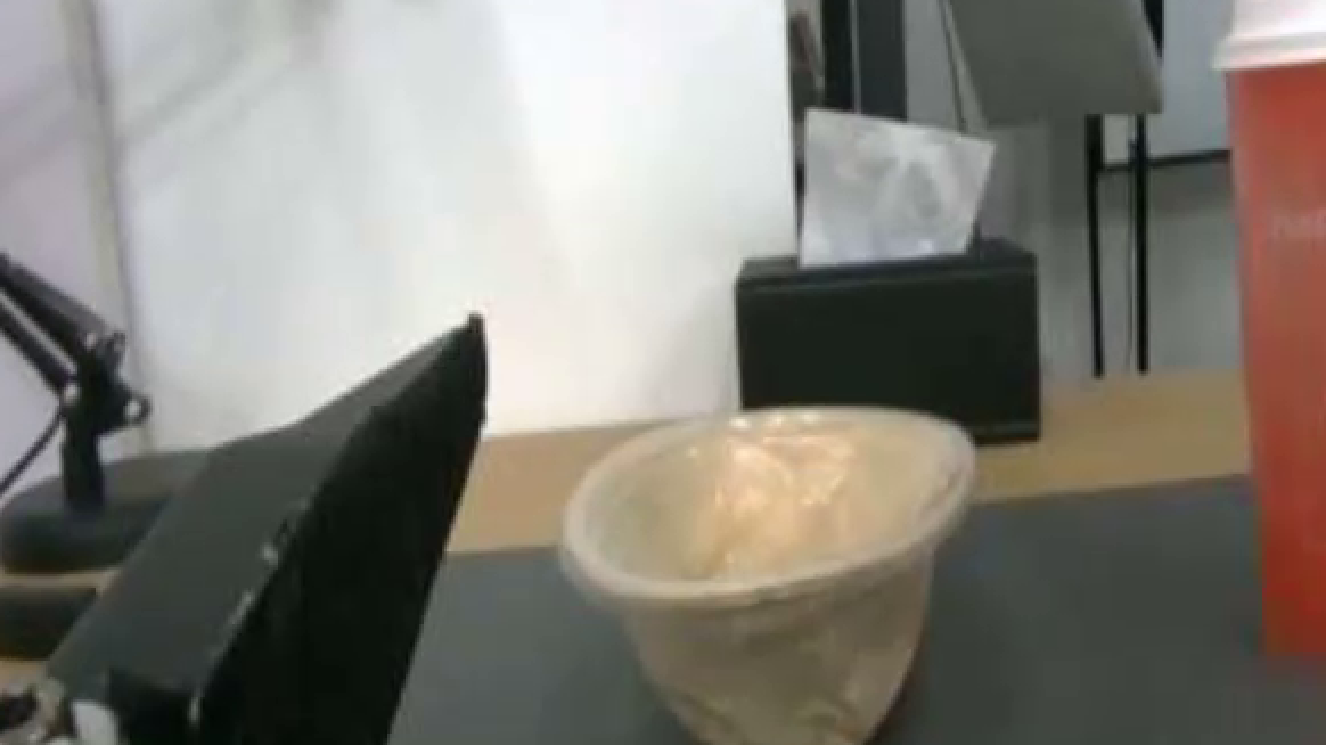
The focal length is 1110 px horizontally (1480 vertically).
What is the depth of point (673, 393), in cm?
87.4
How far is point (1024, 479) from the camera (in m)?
0.650
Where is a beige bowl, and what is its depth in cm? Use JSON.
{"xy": [798, 652], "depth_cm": 34.6}
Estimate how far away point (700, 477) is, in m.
0.484
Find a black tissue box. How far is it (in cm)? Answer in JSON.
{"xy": [935, 333], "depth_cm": 70.8}
